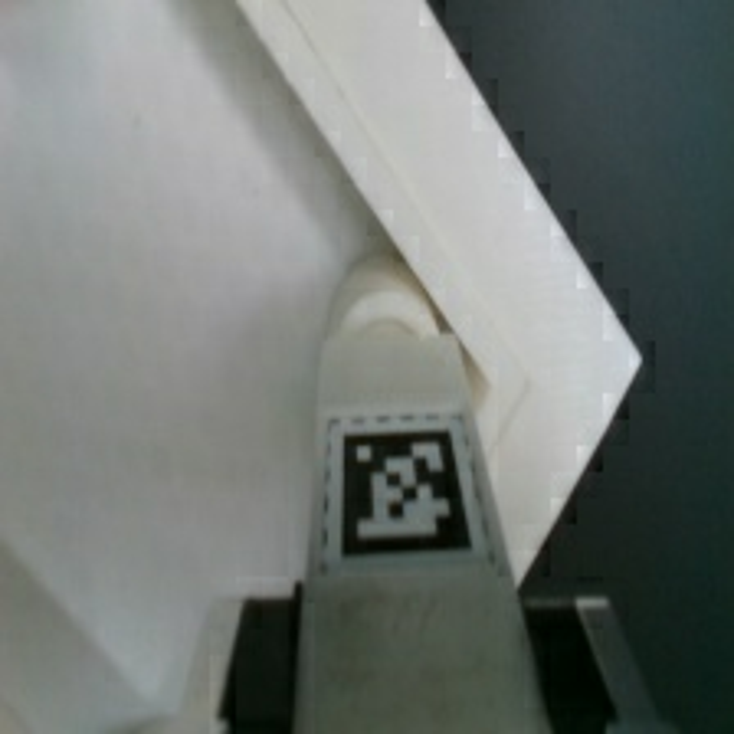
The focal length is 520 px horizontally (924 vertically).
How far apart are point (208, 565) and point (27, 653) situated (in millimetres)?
63

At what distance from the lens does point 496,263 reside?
12.4 cm

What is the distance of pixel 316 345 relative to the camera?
154 mm

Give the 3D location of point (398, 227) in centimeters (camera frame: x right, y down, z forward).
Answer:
(0.6, -1.8, 12.2)

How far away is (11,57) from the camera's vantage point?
0.456 feet

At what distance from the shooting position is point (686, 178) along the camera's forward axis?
0.494 ft

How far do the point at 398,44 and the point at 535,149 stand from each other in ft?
0.172

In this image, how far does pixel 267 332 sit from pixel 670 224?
0.394 ft

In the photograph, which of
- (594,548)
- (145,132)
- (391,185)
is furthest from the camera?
(594,548)

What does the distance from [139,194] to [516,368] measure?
0.106 meters

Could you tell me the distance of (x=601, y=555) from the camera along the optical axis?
170mm

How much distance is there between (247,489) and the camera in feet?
0.530

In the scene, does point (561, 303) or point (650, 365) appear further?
point (650, 365)

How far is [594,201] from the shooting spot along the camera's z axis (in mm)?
151

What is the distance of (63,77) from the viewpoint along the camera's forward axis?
14.0 cm

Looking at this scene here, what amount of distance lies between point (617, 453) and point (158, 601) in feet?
0.488

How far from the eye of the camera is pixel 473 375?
130 millimetres

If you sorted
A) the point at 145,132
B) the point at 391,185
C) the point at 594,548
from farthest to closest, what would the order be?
the point at 594,548 → the point at 145,132 → the point at 391,185

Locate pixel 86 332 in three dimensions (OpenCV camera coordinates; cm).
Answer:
(-8.3, -0.5, 15.2)

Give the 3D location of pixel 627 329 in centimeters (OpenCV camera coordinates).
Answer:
(7.7, -0.5, 15.7)

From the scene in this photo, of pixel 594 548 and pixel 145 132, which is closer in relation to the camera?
pixel 145 132

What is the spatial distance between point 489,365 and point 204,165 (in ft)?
0.275

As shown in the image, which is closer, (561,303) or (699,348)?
(561,303)
